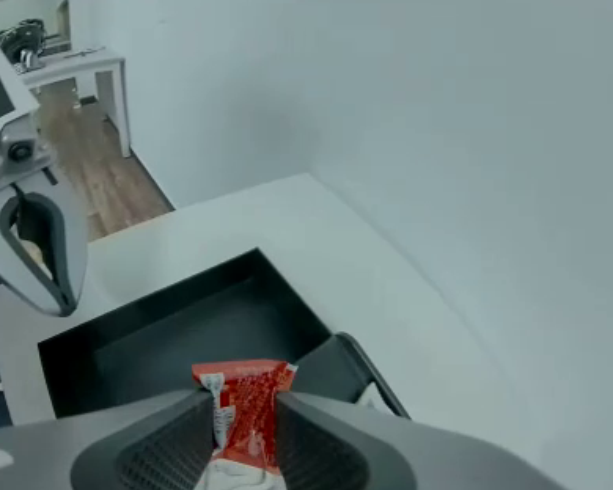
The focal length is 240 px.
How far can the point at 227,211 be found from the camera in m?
0.367

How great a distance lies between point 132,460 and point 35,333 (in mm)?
269

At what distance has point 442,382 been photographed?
0.309 metres

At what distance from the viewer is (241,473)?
0.097 meters

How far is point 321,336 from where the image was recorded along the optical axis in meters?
0.225

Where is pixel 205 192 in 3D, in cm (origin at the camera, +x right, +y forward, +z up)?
(-40.7, 90.9, 22.6)

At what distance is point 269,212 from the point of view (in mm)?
399

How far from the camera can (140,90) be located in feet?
3.321

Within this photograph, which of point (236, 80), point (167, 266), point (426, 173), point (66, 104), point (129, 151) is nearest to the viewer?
point (167, 266)

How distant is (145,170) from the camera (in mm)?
1455

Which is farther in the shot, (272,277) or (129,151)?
(129,151)

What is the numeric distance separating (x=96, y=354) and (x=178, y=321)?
9.5cm

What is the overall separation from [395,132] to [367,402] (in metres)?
0.402

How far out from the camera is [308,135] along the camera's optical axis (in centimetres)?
50.9

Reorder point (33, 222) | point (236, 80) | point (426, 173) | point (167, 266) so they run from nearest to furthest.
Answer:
point (33, 222), point (167, 266), point (426, 173), point (236, 80)

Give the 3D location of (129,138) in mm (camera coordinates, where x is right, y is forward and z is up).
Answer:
(-1284, 1426, 860)

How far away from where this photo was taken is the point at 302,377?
0.565 feet

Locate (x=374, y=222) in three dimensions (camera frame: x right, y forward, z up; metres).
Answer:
(0.136, 0.482, 0.046)

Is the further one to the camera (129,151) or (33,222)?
(129,151)

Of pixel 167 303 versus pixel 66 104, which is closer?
pixel 167 303

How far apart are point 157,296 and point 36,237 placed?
119mm

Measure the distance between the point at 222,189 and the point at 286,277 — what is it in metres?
0.612

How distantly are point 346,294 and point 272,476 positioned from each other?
0.261 m
